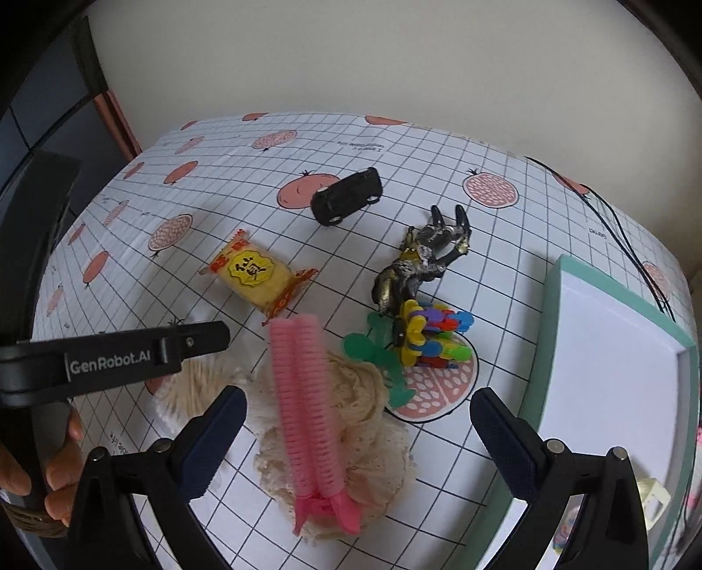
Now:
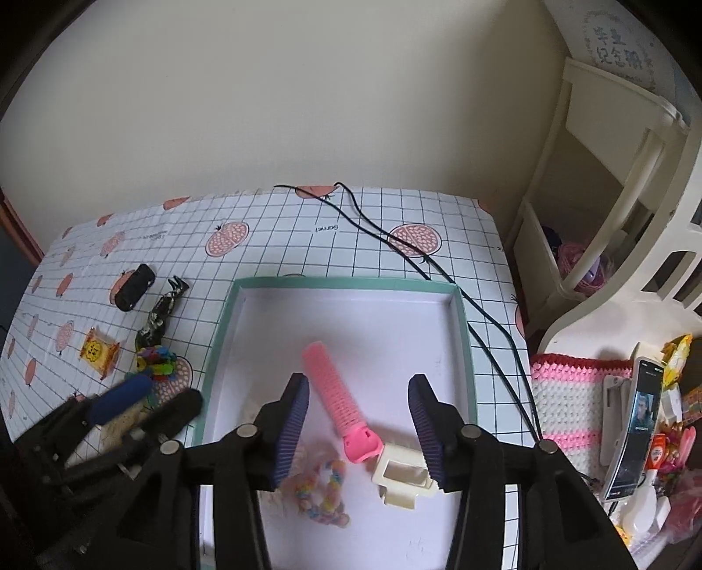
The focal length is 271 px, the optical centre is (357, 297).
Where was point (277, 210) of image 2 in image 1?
[542, 186]
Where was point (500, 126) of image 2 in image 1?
out of view
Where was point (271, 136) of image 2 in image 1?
[539, 103]
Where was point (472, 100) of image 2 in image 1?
out of view
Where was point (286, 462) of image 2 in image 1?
on the gripper
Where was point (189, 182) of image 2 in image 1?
[410, 107]
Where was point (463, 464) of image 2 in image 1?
on the gripper
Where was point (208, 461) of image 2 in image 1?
on the gripper
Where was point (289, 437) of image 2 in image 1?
on the gripper
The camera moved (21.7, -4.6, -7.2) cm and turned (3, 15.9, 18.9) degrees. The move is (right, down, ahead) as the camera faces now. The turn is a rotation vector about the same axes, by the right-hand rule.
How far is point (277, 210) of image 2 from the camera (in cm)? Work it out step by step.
Same point in image 1: (542, 186)
Lens distortion: too large to triangulate
Estimated depth ≈ 37.9 cm
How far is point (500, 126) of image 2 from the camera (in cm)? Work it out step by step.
Same point in image 1: out of view, so can't triangulate
Estimated depth ≈ 31.7 cm
